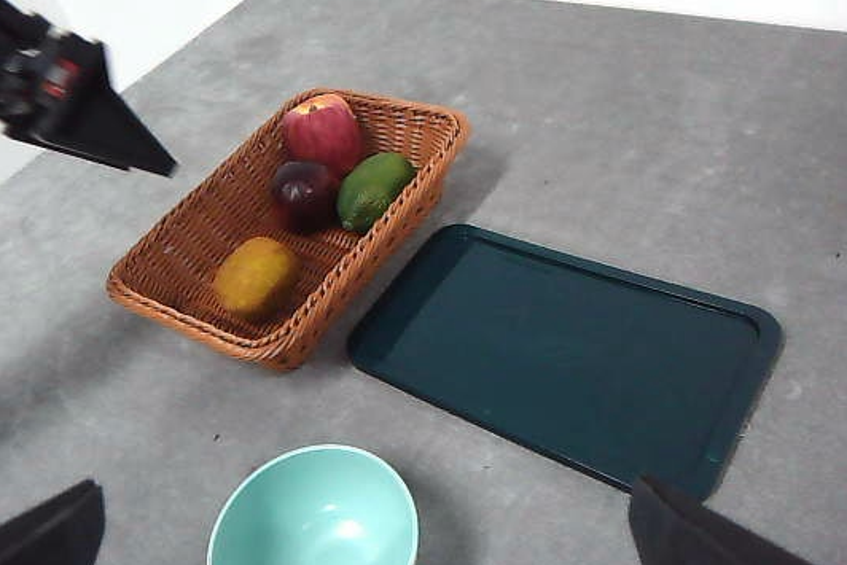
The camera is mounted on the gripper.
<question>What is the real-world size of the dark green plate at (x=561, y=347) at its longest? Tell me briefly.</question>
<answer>It comes to about 269 millimetres.</answer>
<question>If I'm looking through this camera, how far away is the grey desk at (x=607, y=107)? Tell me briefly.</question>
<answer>Approximately 663 millimetres.</answer>
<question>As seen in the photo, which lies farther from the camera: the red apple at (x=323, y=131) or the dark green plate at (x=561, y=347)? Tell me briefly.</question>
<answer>The red apple is the farther one.</answer>
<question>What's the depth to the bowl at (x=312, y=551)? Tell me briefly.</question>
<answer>Approximately 439 millimetres.</answer>
